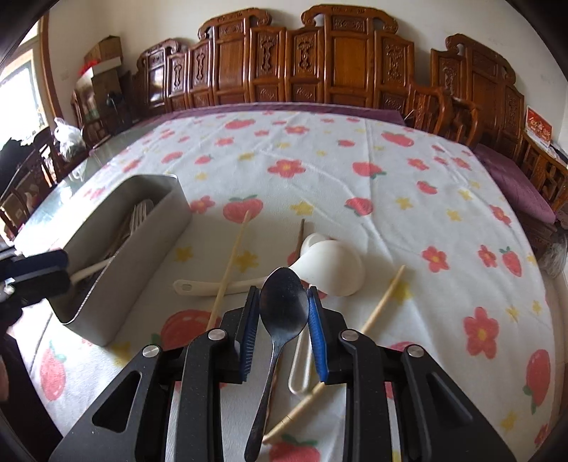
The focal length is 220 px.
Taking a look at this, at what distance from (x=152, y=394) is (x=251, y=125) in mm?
537

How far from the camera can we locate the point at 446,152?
37.0 cm

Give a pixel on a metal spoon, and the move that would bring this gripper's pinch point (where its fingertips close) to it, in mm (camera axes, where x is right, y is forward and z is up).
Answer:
(282, 320), offset (-1, -16, -7)

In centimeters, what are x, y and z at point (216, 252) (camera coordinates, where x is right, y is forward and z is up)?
(-6.8, 21.8, -1.3)

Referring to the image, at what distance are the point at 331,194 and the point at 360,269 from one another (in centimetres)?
12.3

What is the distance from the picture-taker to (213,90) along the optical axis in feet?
3.696

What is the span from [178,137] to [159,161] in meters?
0.134

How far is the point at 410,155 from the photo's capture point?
1.139 ft

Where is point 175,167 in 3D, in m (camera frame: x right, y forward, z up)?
(-0.203, 0.362, 0.136)

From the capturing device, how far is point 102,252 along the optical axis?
0.227 m

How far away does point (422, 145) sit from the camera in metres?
0.386

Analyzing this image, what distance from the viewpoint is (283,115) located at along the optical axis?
0.517 meters

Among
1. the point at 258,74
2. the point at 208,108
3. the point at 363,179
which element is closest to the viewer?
the point at 363,179

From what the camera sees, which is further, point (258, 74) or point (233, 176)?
point (258, 74)

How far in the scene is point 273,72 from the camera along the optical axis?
0.973m

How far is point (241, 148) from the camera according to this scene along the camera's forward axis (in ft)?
1.265

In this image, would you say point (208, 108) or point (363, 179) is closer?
point (363, 179)

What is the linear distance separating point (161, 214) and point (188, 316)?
0.106 m
